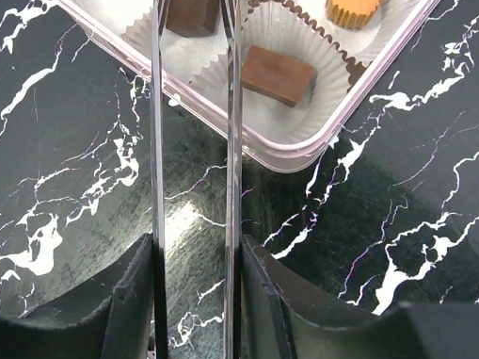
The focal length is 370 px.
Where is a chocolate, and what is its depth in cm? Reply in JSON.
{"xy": [193, 9], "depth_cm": 20.1}
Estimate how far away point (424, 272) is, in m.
0.19
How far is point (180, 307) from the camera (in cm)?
21.5
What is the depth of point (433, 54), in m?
0.20
